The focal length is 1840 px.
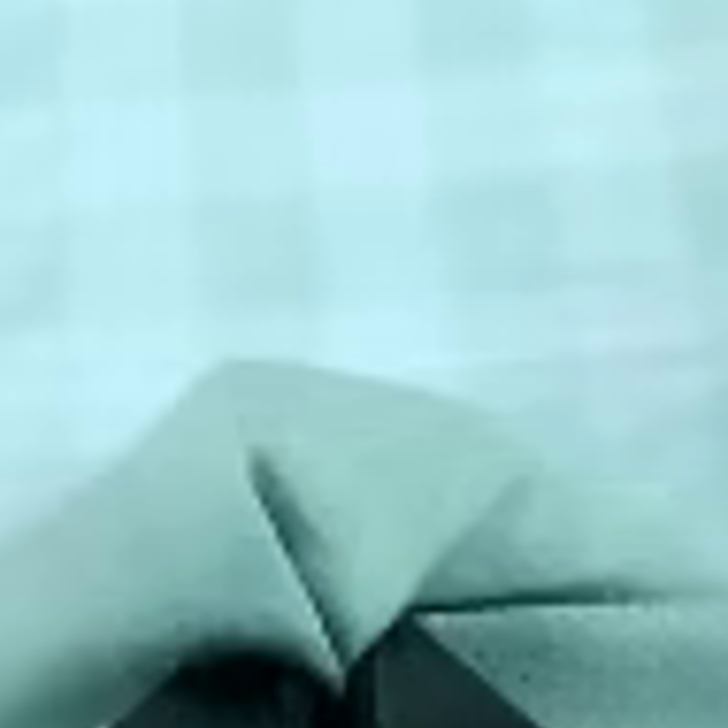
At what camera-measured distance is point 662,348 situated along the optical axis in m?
0.56

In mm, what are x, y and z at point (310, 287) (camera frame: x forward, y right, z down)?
(568, -16, -24)

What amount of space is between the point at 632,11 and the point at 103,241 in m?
0.18

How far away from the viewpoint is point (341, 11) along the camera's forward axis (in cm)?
59.5

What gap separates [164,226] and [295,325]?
52 millimetres

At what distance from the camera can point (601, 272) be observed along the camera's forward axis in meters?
0.57

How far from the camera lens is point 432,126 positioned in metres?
0.58

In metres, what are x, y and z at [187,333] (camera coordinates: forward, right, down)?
(0.563, -0.054, -0.009)

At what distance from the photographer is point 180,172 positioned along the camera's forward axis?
57.8 centimetres

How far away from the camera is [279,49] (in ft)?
1.94

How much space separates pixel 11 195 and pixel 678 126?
21.1cm

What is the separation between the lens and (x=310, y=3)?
0.60 m

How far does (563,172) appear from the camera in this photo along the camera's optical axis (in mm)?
579

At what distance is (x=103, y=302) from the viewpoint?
0.56 metres

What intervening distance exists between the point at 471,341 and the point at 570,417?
0.04 meters

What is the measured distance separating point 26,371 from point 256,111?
0.362 feet

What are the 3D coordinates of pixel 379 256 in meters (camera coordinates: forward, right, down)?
(0.571, 0.005, -0.033)

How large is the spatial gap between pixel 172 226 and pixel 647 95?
15.6 cm
